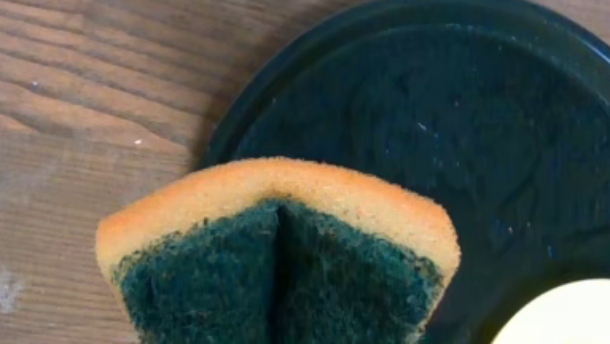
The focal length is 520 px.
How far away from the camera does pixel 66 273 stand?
10.49 inches

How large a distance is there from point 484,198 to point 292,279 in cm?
29.7

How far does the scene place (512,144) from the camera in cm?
35.1

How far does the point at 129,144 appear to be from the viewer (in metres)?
0.285

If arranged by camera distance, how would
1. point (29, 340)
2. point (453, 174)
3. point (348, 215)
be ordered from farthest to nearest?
1. point (453, 174)
2. point (29, 340)
3. point (348, 215)

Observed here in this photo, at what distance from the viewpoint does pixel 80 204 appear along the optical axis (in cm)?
27.3

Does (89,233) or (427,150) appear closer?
(89,233)

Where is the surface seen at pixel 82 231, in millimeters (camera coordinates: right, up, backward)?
(-122, -33, -272)

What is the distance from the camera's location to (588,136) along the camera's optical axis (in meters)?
0.368

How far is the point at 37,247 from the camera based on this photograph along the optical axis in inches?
10.39

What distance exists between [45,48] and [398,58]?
20.8 centimetres

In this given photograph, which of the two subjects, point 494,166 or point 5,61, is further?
point 494,166

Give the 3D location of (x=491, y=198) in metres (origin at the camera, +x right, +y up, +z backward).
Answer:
(0.119, -0.018, -0.343)

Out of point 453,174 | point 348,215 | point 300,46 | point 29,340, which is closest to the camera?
point 348,215

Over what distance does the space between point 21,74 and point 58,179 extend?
60 millimetres

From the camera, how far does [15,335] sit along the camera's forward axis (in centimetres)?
25.5

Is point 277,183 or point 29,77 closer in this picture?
point 277,183

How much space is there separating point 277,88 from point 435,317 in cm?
17.0

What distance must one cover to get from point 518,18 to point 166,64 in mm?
222

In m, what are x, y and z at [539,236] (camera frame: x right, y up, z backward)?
(0.153, -0.043, -0.349)

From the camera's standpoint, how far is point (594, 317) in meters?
0.335

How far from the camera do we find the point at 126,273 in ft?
0.204

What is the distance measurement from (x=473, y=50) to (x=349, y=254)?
31.6cm
